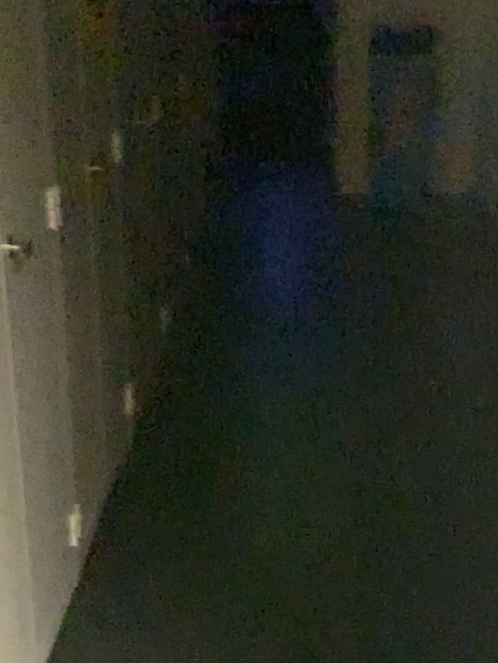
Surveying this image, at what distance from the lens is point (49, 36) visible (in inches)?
123

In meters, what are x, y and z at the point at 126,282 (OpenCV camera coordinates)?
(-0.39, -0.15, 4.10)

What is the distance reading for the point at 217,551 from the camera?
3380 mm

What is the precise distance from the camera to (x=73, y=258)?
3.36m

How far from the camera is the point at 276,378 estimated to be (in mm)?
4854

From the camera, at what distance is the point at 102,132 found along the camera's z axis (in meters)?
3.75

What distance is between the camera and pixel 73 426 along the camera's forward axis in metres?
3.28

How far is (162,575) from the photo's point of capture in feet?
10.6

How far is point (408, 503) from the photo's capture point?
3.66 m

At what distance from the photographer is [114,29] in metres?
4.00
